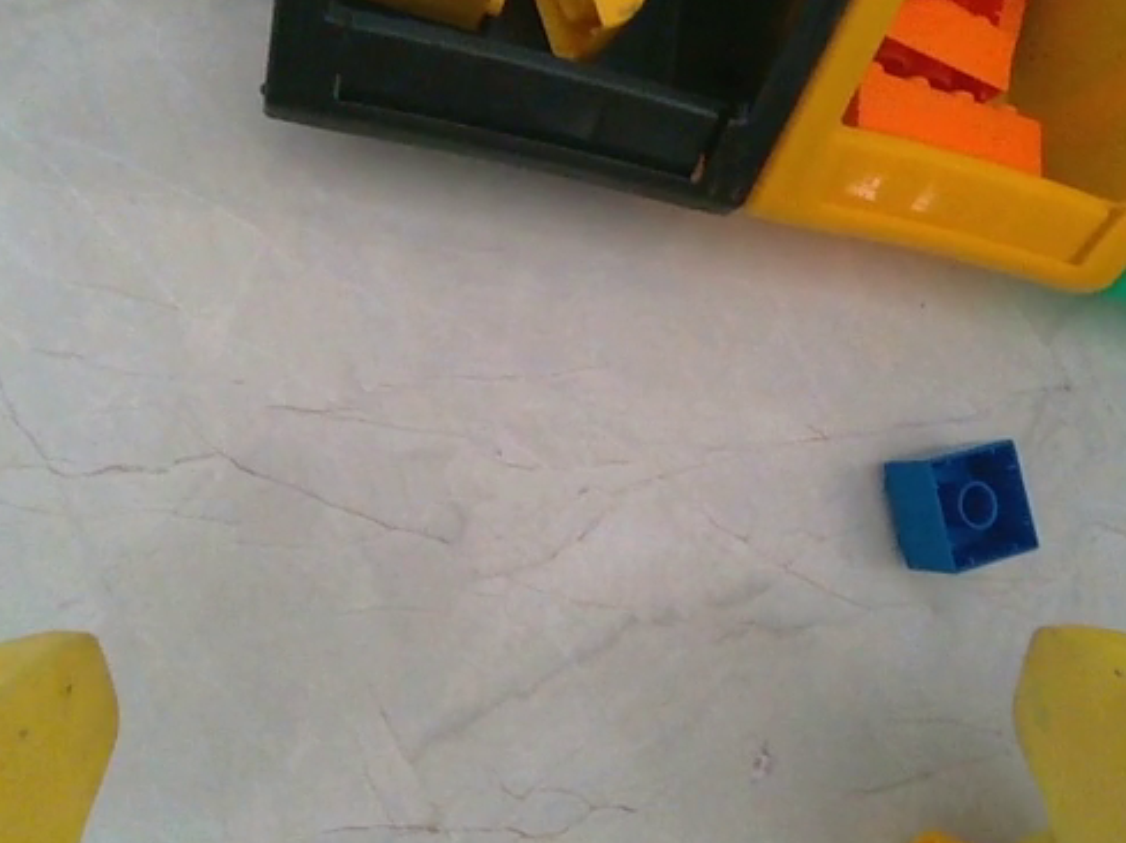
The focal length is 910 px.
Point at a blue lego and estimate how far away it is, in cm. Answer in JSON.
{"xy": [961, 505], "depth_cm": 25.0}
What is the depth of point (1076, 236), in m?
0.253
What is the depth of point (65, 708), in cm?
8.6
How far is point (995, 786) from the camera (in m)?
0.264
